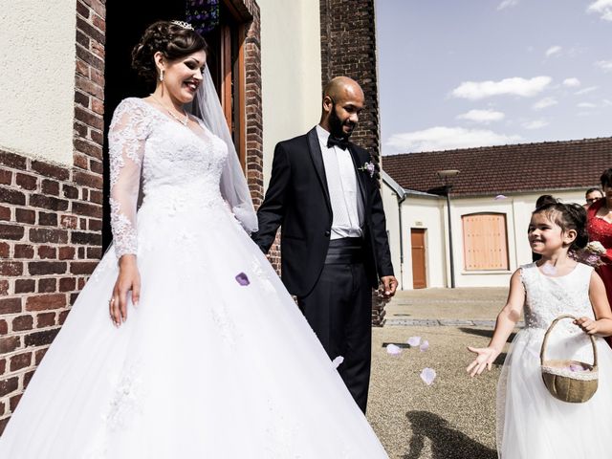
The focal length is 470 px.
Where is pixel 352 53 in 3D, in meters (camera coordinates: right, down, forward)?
(0.85, -3.25, 8.73)

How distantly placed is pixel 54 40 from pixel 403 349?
226 inches

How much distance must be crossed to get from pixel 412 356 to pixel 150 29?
5.30 m

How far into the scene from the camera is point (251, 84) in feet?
17.3

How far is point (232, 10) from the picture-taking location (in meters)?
5.00

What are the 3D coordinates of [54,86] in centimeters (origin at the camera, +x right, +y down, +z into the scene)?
(-135, -77, 255)

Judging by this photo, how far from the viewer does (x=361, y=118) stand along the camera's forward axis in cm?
876

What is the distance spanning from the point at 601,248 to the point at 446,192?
61.8 ft

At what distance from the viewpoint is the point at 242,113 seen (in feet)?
17.2

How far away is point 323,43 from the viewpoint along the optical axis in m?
8.76

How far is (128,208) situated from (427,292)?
17799mm

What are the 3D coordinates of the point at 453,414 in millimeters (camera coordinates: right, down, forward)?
(1263, 1581, 4051)

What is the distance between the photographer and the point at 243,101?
17.2 ft

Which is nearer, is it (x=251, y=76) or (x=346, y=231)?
(x=346, y=231)

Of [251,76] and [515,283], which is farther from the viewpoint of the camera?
[251,76]

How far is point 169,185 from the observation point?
2.36 m

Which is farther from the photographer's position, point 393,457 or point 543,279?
point 393,457

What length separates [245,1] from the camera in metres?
4.96

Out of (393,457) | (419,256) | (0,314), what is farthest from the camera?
(419,256)

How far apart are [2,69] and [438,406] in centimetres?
407

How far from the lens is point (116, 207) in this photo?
2.08 meters

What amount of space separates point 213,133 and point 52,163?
90cm

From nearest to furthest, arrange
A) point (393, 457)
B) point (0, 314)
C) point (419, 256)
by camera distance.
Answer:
point (0, 314) < point (393, 457) < point (419, 256)
